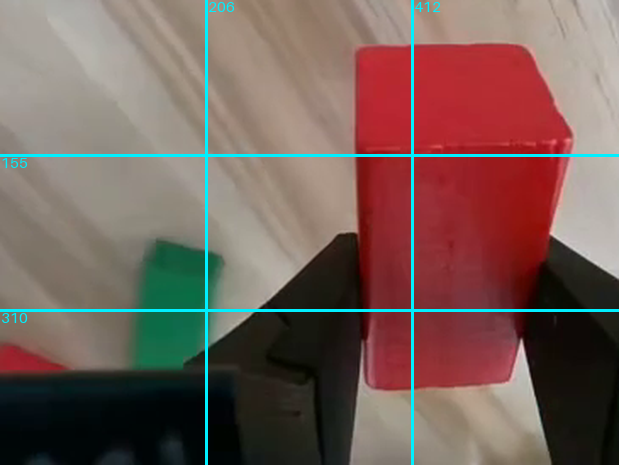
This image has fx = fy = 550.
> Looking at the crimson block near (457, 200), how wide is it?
Approx. 28 millimeters.
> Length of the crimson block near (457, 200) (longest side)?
Approx. 62 millimeters.
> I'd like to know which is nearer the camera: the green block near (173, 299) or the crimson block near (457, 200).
The crimson block.
